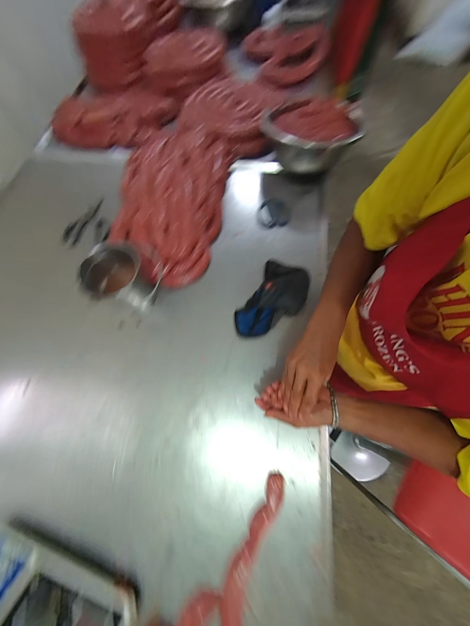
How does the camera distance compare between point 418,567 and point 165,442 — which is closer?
point 165,442

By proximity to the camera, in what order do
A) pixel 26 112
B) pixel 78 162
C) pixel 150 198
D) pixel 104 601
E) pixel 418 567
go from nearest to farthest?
1. pixel 104 601
2. pixel 150 198
3. pixel 78 162
4. pixel 418 567
5. pixel 26 112

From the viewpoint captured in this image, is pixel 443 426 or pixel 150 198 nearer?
pixel 443 426

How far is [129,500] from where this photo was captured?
1.315 feet

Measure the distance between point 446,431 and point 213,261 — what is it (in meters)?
0.55

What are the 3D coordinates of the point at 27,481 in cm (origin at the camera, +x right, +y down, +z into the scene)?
(-104.5, 84.8, 102.8)

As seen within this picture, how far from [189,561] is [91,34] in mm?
1466

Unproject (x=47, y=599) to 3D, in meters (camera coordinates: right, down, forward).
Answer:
(-0.304, 0.465, 0.331)

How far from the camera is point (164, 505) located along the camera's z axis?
399mm

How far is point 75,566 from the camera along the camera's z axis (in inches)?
13.93

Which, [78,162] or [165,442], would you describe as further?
[78,162]

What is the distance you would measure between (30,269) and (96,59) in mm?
828

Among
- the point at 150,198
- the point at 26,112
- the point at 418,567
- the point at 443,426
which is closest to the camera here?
the point at 443,426

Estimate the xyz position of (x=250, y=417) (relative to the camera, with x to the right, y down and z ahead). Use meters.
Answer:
(0.035, 0.240, 0.470)

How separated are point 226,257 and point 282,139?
1.086 feet

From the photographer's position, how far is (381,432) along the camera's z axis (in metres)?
0.33

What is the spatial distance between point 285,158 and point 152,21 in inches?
33.43

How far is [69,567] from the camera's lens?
35.2 centimetres

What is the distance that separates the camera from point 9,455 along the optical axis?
104.1 centimetres

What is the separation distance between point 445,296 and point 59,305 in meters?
1.26

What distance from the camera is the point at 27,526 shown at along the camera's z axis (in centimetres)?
38.4

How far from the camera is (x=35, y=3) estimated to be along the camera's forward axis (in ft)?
2.49

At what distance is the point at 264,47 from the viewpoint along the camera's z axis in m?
0.80
